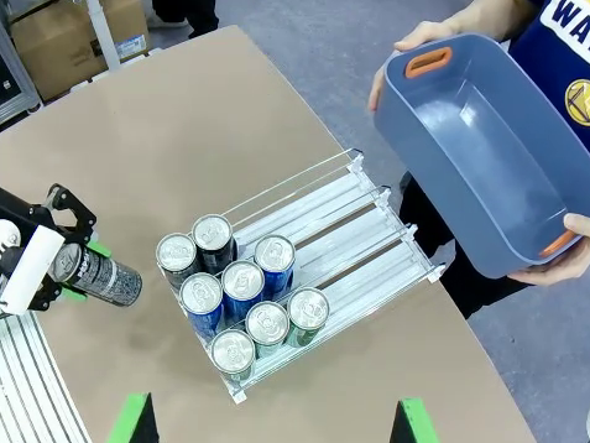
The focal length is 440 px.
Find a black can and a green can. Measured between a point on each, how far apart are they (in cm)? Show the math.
Black can: pixel (92, 272), depth: about 47.2 cm
Green can: pixel (309, 308), depth: about 52.3 cm
Difference across the image: about 25.0 cm
Depth difference = 52.3 - 47.2 = 5.1 cm
Total distance = sqrt(difference across the image^2 + depth difference^2) = sqrt(25.0^2 + 5.1^2) = 25.5 cm
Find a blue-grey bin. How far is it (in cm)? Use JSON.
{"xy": [491, 151], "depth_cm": 52.7}
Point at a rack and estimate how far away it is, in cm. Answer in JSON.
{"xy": [359, 254], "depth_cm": 69.4}
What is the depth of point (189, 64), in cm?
82.0
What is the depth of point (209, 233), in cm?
56.9
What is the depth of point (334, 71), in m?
1.94
